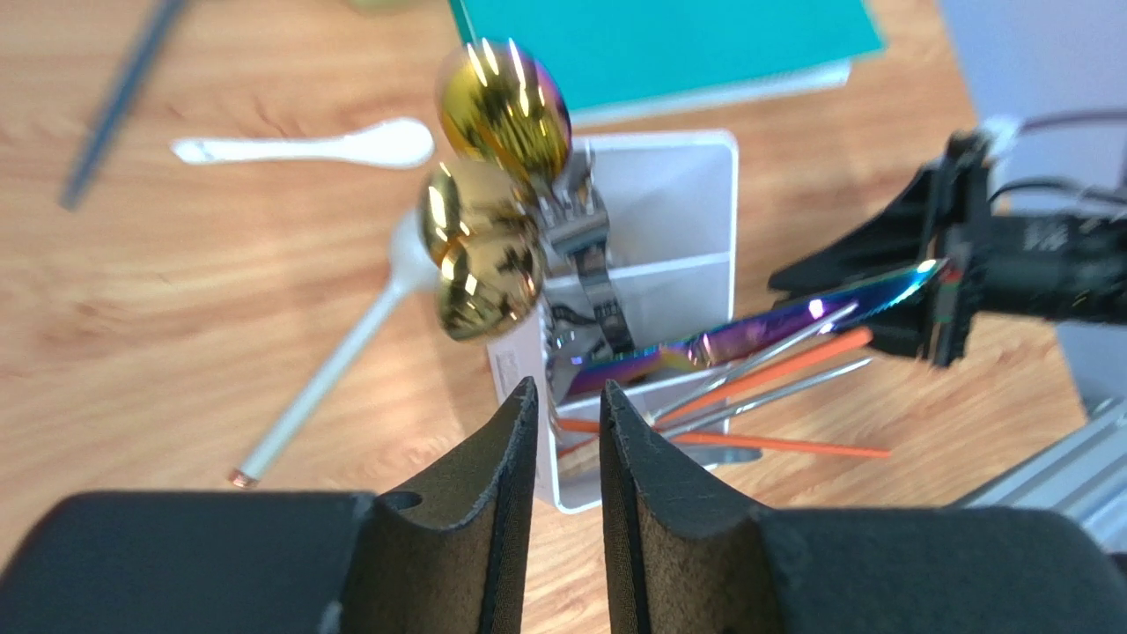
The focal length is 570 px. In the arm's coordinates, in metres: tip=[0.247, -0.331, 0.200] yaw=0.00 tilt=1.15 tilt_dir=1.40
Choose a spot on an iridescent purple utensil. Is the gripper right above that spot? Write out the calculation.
Iridescent purple utensil: pixel (768, 324)
Going straight down, the gripper lands at: (454, 432)
Error right in the picture: about 0.122 m
Error up in the picture: about 0.046 m
Picture right, in the arm's axes = (cos(yaw), sin(yaw)) = (cos(0.00), sin(0.00)) = (1.000, 0.000)
Picture up, in the arm's axes = (-sin(yaw), cos(yaw)) = (0.000, 1.000)
Move = error right * picture right + error up * picture up = 0.122 * (1.000, 0.000) + 0.046 * (0.000, 1.000) = (0.122, 0.046) m
Target = tip + move = (0.247, -0.331) + (0.122, 0.046) = (0.369, -0.285) m
Distance to move = sqrt(0.122^2 + 0.046^2) = 0.130 m
Lined up (within 0.02 m)? 0.130 >= 0.02, so no
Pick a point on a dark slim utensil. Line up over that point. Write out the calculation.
Dark slim utensil: pixel (119, 93)
Going straight down, the gripper lands at: (454, 432)
Error right in the picture: about -0.180 m
Error up in the picture: about 0.161 m
Picture right, in the arm's axes = (cos(yaw), sin(yaw)) = (cos(0.00), sin(0.00)) = (1.000, 0.000)
Picture up, in the arm's axes = (-sin(yaw), cos(yaw)) = (0.000, 1.000)
Move = error right * picture right + error up * picture up = -0.180 * (1.000, 0.000) + 0.161 * (0.000, 1.000) = (-0.180, 0.161) m
Target = tip + move = (0.247, -0.331) + (-0.180, 0.161) = (0.067, -0.170) m
Distance to move = sqrt((-0.180)^2 + 0.161^2) = 0.241 m
Already lined up (within 0.02 m)? 0.241 >= 0.02, so no
